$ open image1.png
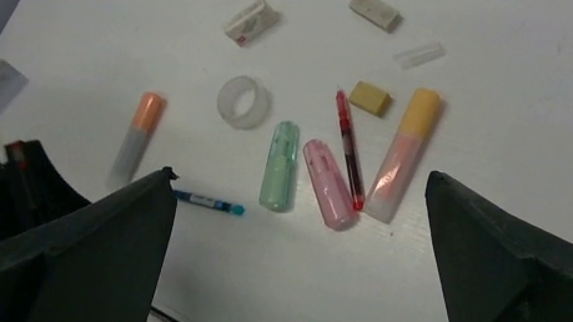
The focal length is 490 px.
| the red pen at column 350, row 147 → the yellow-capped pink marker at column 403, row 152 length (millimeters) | 53 |
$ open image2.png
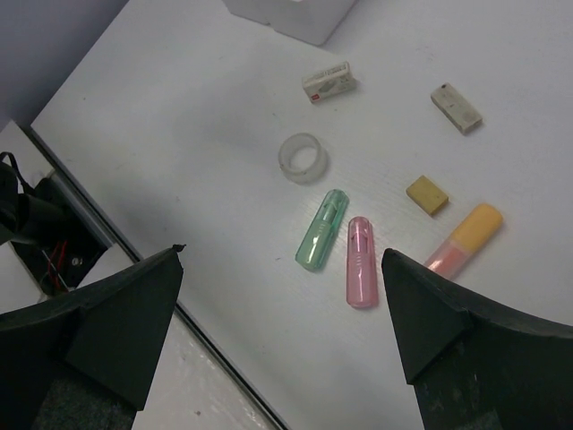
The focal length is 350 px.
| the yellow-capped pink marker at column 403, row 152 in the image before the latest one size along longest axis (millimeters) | 116 |
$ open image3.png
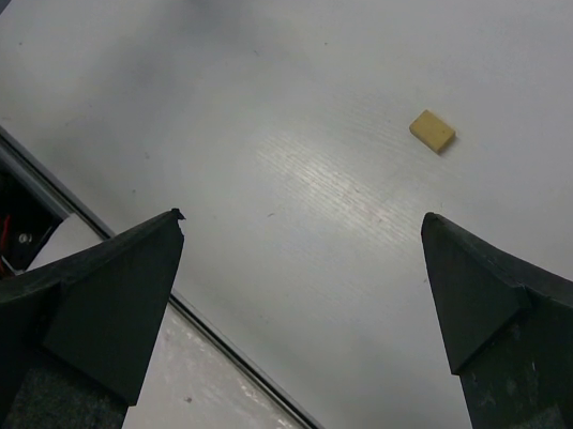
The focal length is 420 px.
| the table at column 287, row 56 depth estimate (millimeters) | 430 |
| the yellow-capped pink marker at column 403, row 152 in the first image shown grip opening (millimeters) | 26 |
